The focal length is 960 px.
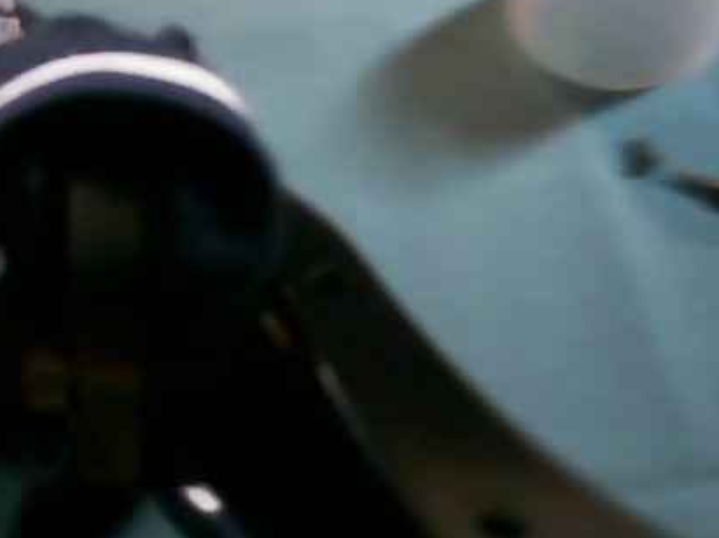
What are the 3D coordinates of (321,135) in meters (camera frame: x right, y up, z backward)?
(-0.017, 0.055, -0.396)

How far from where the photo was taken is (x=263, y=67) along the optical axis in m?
0.41

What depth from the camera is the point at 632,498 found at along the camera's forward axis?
1.103ft

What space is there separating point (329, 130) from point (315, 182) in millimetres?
27

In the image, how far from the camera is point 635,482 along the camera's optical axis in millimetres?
339

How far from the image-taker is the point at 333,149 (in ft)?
1.29

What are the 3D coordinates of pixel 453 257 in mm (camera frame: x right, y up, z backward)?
(32, 5, -373)

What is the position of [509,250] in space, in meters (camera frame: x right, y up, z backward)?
(0.052, 0.008, -0.377)

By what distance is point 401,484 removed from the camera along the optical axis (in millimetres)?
65

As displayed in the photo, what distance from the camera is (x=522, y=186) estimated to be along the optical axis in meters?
0.39

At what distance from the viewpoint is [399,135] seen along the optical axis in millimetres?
399

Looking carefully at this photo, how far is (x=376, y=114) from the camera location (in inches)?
15.91

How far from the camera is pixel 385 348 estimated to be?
0.08 meters
